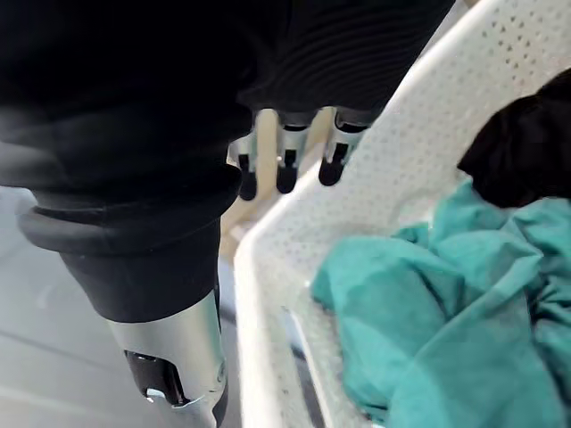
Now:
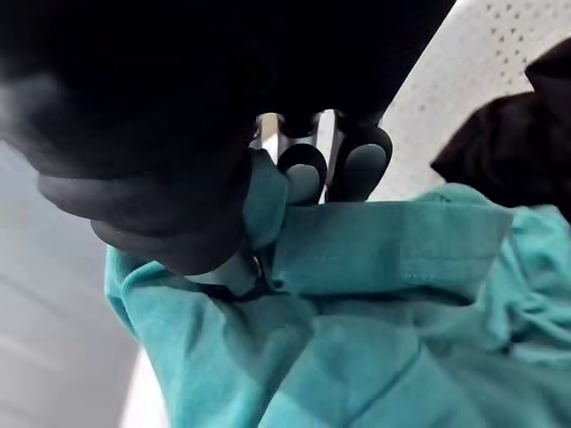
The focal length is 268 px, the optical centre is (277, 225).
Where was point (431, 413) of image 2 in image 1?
out of view
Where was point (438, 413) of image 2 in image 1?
out of view
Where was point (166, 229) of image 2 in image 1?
on the gripper
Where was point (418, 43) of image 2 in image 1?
on the gripper
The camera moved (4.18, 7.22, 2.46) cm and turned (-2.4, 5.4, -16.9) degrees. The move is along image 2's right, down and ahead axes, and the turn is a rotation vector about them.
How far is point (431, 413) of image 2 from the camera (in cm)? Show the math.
Same point in image 1: out of view, so can't triangulate
Depth by eye ≈ 7.9 cm
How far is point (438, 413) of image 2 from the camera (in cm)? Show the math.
Same point in image 1: out of view, so can't triangulate
Depth by eye ≈ 7.9 cm
